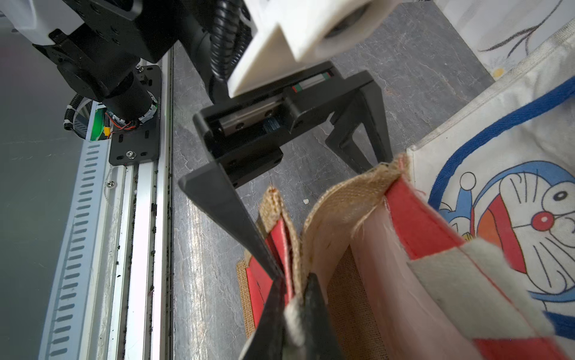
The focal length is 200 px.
Operator: What's the camera's distance to point 422,94?
Robot: Depth: 17 inches.
Operator: What's the additional depth of point 423,39 compared with point 113,107?
Robot: 8 inches.
Operator: whether point 133,98 is farther from the viewer than point 170,42
Answer yes or no.
Robot: Yes
Operator: Camera-to-point 145,163 range?
Robot: 13 inches from the camera.
Operator: For this image, determine the depth of point 419,60.
Robot: The camera is 19 inches from point 419,60.
Operator: Can you estimate how far point 422,94 is from point 170,42?
Robot: Best guess: 19 inches.
